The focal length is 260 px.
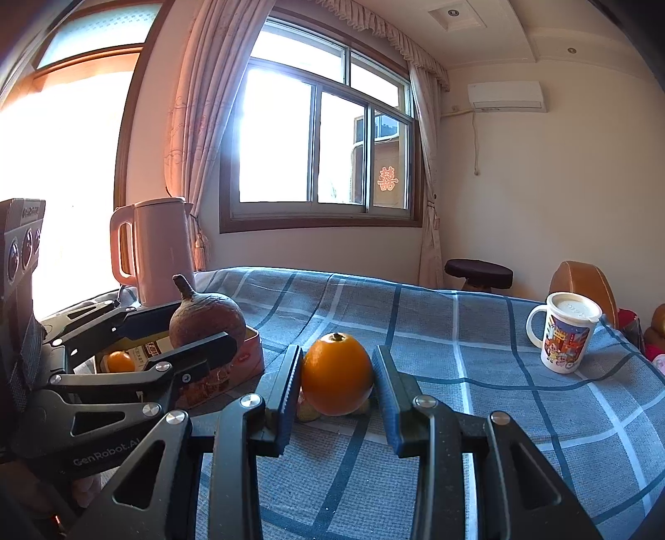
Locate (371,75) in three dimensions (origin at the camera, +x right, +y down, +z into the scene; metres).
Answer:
(0.321, -1.879, 1.680)

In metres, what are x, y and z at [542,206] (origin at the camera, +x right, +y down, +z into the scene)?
(1.812, -0.697, 1.601)

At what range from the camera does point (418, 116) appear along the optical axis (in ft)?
6.099

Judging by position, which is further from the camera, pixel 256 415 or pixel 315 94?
pixel 315 94

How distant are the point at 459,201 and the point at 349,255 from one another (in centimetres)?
136.9

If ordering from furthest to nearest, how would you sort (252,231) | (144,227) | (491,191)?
(491,191)
(252,231)
(144,227)

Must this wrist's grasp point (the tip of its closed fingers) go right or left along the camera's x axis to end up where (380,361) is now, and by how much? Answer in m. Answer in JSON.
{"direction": "right", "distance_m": 0.018}

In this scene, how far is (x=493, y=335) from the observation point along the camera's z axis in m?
0.347

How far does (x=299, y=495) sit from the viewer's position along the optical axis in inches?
5.33

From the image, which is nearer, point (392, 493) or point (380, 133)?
point (392, 493)

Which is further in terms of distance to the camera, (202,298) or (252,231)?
(252,231)

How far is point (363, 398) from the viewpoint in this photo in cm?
10.4

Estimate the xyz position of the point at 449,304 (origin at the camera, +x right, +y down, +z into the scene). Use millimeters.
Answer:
(193, 30, 399)

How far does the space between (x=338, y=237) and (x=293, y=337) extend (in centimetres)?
137.5

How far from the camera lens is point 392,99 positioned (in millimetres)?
1931

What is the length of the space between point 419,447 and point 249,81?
5.521 feet

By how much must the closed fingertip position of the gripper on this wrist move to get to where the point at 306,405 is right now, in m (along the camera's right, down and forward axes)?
(-0.027, 0.069, 0.080)

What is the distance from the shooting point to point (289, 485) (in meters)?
0.144

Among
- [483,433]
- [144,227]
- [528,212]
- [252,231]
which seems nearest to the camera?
[483,433]

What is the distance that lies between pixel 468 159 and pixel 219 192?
7.373 feet

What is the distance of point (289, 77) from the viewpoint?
1199 mm

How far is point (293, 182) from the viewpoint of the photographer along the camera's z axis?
1.478 m

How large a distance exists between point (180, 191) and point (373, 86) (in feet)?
6.149

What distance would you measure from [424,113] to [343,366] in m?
2.465

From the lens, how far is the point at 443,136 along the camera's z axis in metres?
2.164

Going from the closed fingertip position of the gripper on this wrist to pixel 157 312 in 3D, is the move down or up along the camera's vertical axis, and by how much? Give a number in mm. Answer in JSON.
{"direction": "up", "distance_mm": 19}

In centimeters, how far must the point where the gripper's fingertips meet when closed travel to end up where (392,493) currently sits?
12.2
